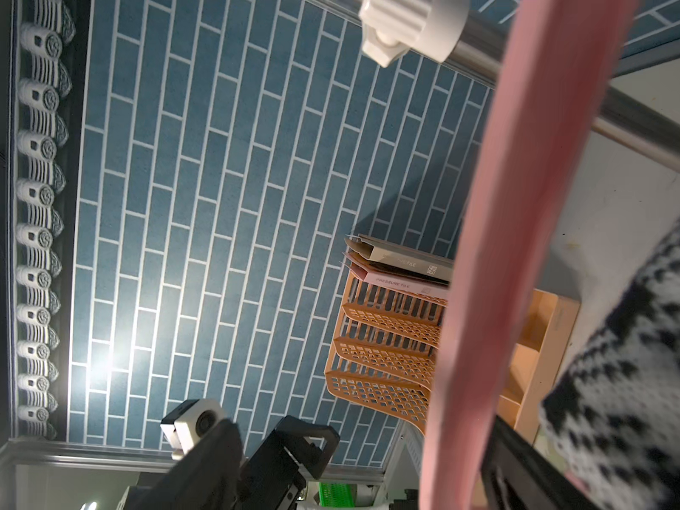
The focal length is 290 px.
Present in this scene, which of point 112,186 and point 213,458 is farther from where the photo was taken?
point 112,186

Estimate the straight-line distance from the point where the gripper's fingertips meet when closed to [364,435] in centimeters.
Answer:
82.8

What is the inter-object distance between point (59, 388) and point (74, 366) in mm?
64

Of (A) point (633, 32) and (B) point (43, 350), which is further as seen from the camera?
(B) point (43, 350)

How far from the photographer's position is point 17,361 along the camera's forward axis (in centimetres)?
61.6

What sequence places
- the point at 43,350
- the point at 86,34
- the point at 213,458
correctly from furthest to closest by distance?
the point at 43,350 > the point at 86,34 > the point at 213,458

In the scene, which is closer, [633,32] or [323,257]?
[633,32]

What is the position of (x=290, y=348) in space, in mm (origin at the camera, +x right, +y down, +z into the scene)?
(-120, 215, 700)

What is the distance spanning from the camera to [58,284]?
0.59m

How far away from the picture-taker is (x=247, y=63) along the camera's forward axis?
54.2 cm

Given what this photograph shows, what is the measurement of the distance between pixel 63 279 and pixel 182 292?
8.54 inches

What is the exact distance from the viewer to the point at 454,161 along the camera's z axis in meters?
0.64

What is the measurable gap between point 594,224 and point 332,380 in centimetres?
56.5

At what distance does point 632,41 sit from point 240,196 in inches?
26.77

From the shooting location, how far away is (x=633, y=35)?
40.5 cm

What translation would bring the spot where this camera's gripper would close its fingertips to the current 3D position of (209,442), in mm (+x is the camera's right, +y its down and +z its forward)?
(-40, -4, -14)

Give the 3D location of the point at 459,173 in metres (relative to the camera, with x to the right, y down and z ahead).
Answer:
(0.273, -0.171, 0.648)

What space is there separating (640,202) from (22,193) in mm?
985

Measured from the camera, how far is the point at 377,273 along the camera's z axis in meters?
0.41

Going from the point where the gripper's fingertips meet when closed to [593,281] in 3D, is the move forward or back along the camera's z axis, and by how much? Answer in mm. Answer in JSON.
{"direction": "forward", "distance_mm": 302}

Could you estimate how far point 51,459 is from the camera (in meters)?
0.66

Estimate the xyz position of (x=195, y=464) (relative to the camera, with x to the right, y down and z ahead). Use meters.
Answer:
(-0.037, 0.050, 0.073)

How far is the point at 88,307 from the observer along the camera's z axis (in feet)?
1.99

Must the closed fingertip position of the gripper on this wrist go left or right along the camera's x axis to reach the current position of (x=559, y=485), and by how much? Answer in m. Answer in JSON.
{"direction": "right", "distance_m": 0.043}

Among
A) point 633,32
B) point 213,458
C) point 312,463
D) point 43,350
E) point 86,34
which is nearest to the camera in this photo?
point 213,458

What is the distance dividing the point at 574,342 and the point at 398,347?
376mm

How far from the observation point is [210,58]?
1.743 ft
